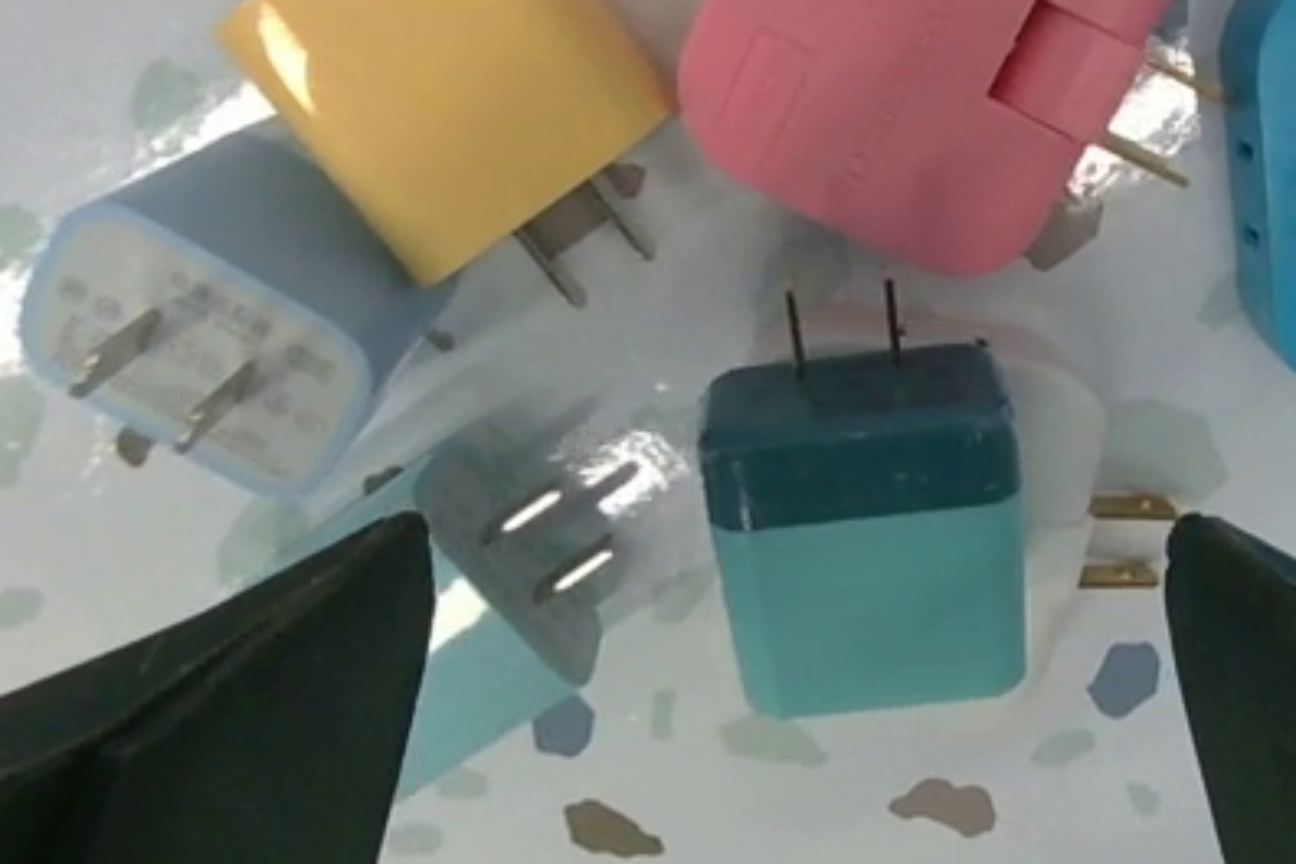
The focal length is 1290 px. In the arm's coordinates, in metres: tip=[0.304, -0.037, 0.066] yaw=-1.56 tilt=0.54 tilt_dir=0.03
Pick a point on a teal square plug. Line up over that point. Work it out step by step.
Teal square plug: at (859, 472)
Going straight down, the gripper lands at: (799, 496)
Offset right in the image ≈ 0.007 m
Offset up in the image ≈ 0.004 m
Image right, in the arm's axes = (cos(yaw), sin(yaw)) = (cos(-1.56), sin(-1.56)) = (0.011, -1.000)
Image up, in the arm's axes = (-sin(yaw), cos(yaw)) = (1.000, 0.011)
Move = offset right × image right + offset up × image up = 0.007 × (0.011, -1.000) + 0.004 × (1.000, 0.011) = (0.004, -0.007) m
Target = tip + move = (0.304, -0.037) + (0.004, -0.007) = (0.308, -0.044) m
Distance to move = √(0.004² + (-0.007)²) = 0.008 m
Lined up to begin with (within 0.02 m)? 0.008 < 0.02, so yes
